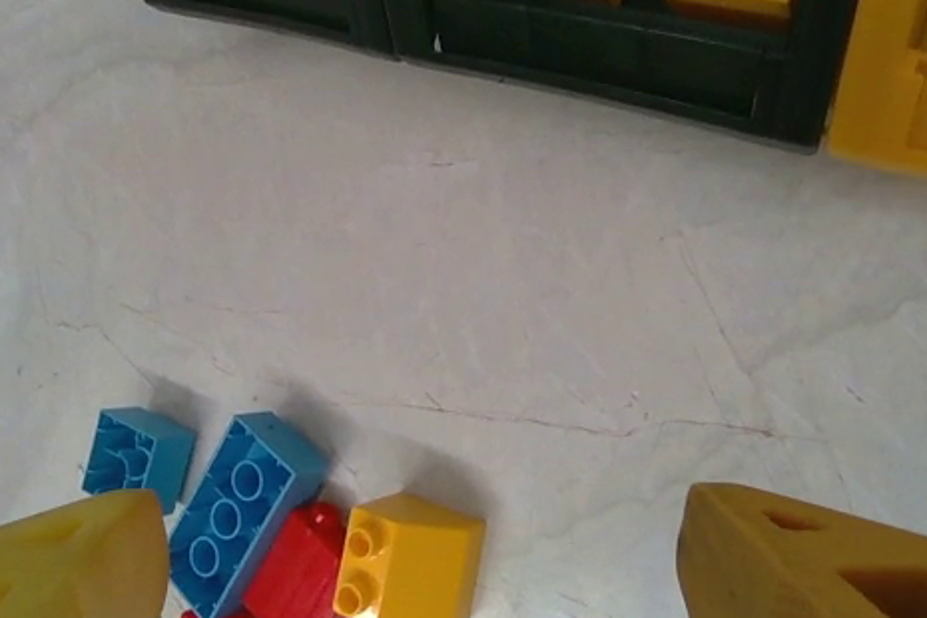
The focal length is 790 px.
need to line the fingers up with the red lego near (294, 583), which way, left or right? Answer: Left, as far as I can tell.
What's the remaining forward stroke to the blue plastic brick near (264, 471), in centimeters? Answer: 12.8 cm along the approach axis.
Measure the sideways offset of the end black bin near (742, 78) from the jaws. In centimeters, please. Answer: 7.6 cm to the right, approximately.
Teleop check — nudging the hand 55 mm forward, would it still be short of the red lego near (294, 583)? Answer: Yep
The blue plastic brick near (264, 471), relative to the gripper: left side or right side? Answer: Left for the blue plastic brick near (264, 471).
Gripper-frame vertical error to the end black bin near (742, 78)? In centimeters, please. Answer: In gripper coordinates, the vertical correction needed to align with the end black bin near (742, 78) is 2.5 cm up.
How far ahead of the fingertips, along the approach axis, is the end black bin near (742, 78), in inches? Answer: Around 4.4 in forward.
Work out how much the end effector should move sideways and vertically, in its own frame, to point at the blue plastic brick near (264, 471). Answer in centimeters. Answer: Move the gripper 4.9 cm to the left and 11.0 cm down.
